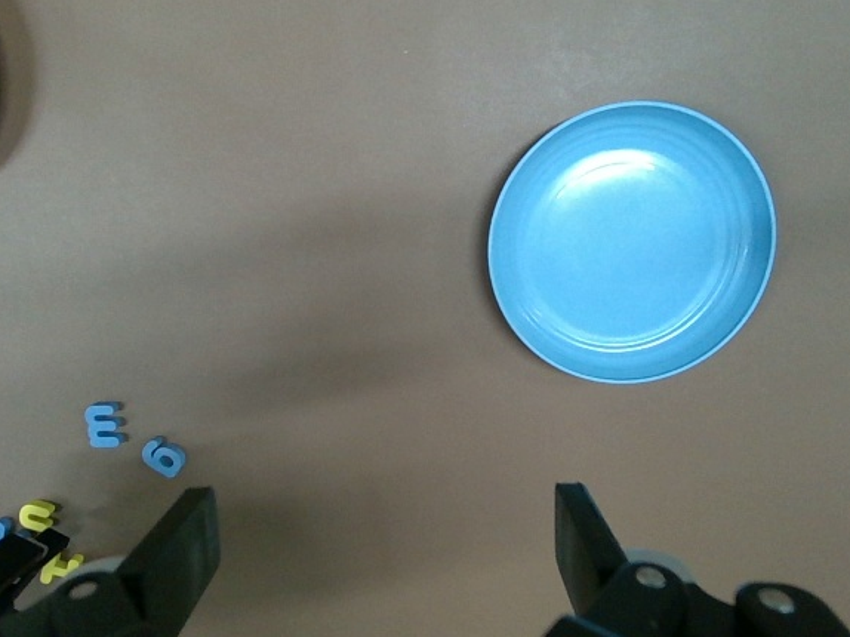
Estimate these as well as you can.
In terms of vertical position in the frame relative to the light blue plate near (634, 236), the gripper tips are further down.
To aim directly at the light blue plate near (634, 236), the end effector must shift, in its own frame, up.
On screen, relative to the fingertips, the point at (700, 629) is lower.
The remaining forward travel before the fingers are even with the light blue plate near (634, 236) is 25.8 centimetres.
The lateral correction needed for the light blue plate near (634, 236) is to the right.
